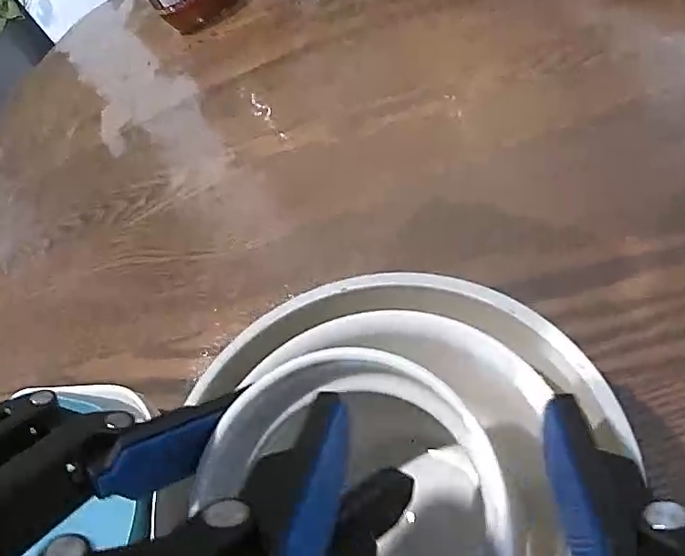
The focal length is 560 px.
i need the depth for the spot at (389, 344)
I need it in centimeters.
Maybe 15.4 centimeters.
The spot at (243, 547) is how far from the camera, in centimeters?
About 8.0 centimeters from the camera.
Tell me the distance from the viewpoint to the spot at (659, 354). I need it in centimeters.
Looks like 17.1 centimeters.
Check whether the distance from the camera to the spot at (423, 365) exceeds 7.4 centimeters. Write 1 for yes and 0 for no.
1
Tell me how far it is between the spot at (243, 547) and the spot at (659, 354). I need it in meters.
My estimate is 0.156 meters.
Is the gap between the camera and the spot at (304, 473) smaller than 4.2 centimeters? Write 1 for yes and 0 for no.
0
